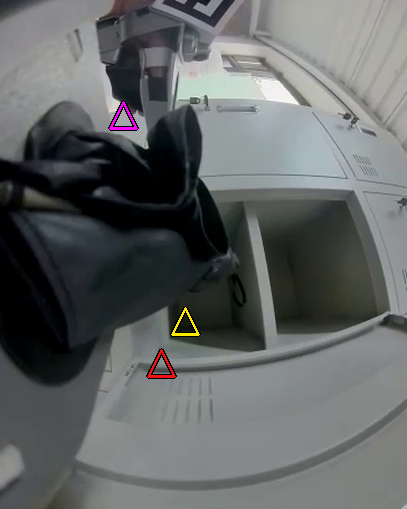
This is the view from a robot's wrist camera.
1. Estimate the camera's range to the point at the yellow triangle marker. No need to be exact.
0.59 metres
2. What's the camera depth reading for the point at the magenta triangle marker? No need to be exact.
0.33 metres
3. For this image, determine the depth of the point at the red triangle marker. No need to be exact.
0.20 metres
